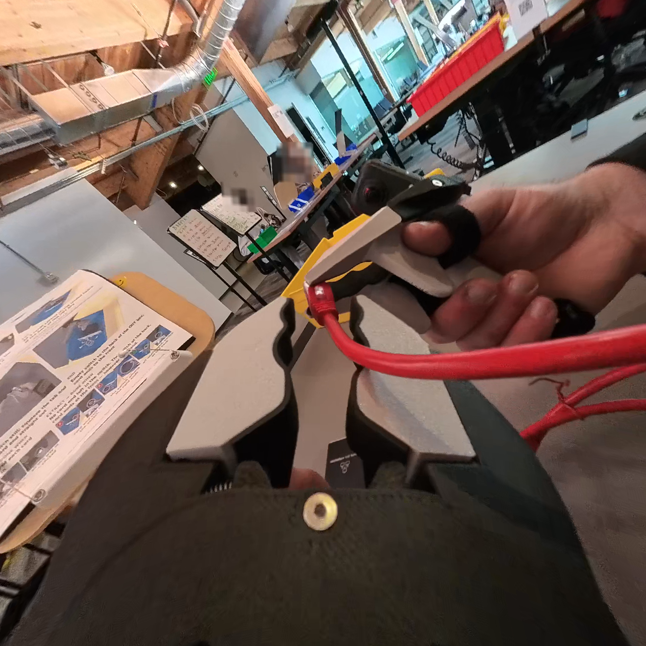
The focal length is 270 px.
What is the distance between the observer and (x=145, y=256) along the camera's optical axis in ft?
13.895

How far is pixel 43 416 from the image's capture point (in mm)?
347

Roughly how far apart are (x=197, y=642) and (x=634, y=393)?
0.264 metres

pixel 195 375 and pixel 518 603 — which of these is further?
pixel 195 375

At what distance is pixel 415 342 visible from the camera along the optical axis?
95mm

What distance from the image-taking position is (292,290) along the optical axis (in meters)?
0.543

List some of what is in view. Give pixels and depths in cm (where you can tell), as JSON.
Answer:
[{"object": "plug", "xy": [317, 294], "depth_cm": 13.2}, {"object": "red cord", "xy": [455, 363]}, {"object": "picture instruction sheet", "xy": [68, 366], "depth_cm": 37.9}]

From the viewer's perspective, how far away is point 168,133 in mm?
4461

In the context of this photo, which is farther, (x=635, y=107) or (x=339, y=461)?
(x=635, y=107)

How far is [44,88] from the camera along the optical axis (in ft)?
9.134

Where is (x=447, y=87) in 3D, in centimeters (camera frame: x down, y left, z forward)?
(-113.2, -59.4, 130.9)

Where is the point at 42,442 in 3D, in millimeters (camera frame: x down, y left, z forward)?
(146, 342, 331)

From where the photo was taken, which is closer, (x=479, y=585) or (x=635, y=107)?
(x=479, y=585)

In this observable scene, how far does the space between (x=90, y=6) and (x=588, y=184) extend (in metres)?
4.543

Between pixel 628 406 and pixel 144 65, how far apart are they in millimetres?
5832

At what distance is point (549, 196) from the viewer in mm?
157

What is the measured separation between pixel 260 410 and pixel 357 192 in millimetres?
231

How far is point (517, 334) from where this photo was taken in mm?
157
